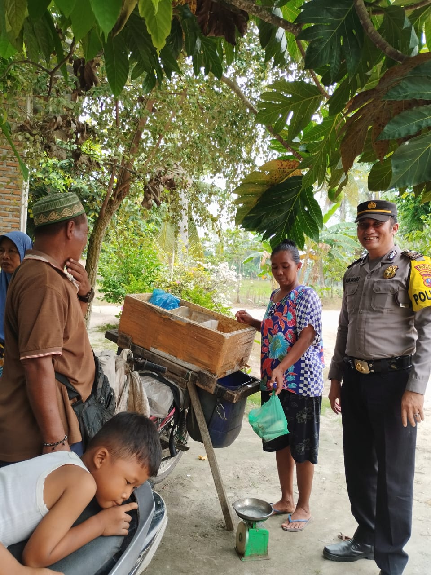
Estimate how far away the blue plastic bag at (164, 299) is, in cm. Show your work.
Opposite edges: (151, 294), (179, 307)
Actual span ≈ 23.8 cm
Span in the image = sqrt((179 - 151)^2 + (307 - 294)^2) = 31 px
Focal length ≈ 450 px
Distance = focal length * actual span / span in the image = 450 * 23.8 / 31 = 345.5 cm
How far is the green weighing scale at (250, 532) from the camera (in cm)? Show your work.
Opposite edges: (252, 498), (255, 558)
Actual span ≈ 37.3 cm
Span in the image = sqrt((255 - 252)^2 + (558 - 498)^2) = 60 px
Distance = focal length * actual span / span in the image = 450 * 37.3 / 60 = 279.8 cm
